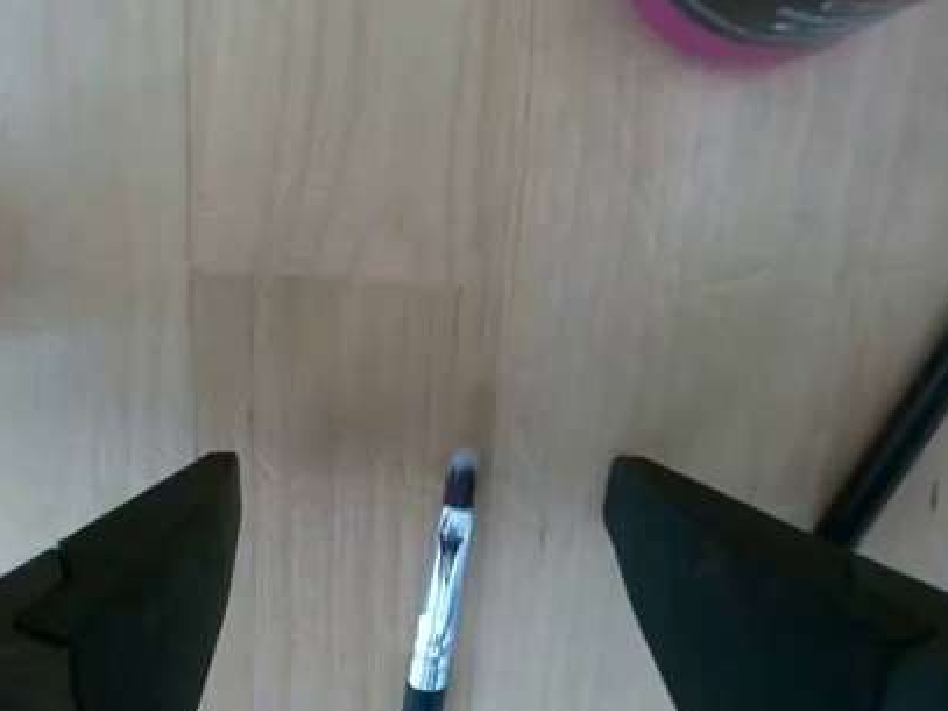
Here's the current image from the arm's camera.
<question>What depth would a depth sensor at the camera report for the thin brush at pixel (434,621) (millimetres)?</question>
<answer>116 mm from the camera.</answer>
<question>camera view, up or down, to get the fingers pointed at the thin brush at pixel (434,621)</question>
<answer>Direction: down.</answer>
